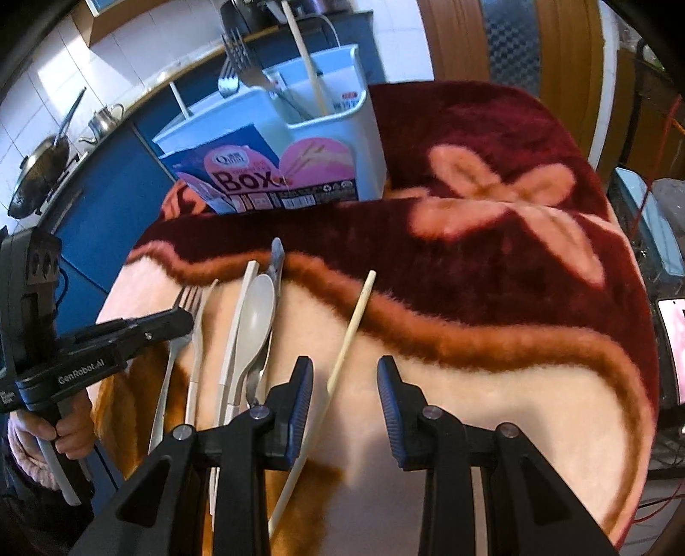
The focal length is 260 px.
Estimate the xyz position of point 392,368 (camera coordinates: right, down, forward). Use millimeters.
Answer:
(21, 30, 106)

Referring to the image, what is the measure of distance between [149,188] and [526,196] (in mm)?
813

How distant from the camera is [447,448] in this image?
0.061 metres

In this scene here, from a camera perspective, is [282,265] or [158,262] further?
[158,262]

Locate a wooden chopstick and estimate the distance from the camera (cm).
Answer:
(351, 329), 13.7 cm

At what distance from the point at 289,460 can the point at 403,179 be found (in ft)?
0.736

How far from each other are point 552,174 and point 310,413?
0.262 metres

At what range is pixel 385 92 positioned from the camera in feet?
1.009

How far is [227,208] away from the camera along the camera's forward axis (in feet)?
0.749

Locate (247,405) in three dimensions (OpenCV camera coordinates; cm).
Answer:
(-5.4, 6.1, 13.3)

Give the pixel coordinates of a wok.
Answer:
(39,171)

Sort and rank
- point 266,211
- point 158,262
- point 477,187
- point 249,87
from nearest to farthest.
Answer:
point 249,87 → point 477,187 → point 266,211 → point 158,262

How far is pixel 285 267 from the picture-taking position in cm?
17.5

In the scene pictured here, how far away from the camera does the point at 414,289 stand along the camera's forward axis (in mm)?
141

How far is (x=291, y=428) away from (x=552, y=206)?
22.8 centimetres

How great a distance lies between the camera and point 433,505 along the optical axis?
0.043 metres

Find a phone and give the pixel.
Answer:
(672, 351)

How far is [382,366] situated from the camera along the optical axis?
0.361ft

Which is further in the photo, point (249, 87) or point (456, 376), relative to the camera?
point (249, 87)

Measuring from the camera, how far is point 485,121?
0.681ft
